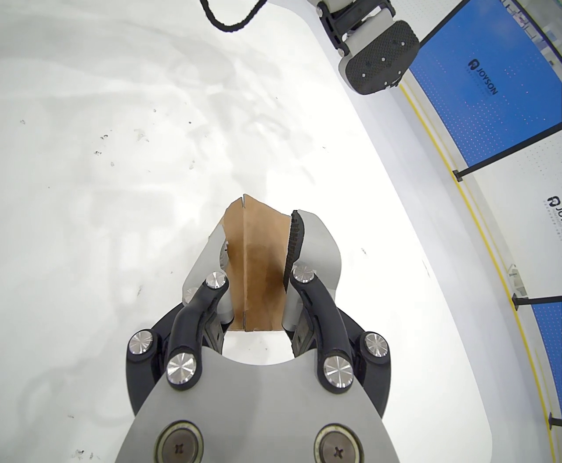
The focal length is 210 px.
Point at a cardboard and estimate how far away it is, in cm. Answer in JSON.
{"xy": [256, 232], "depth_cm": 12.6}
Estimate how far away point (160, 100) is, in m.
0.254
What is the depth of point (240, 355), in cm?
20.3
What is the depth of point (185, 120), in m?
0.258
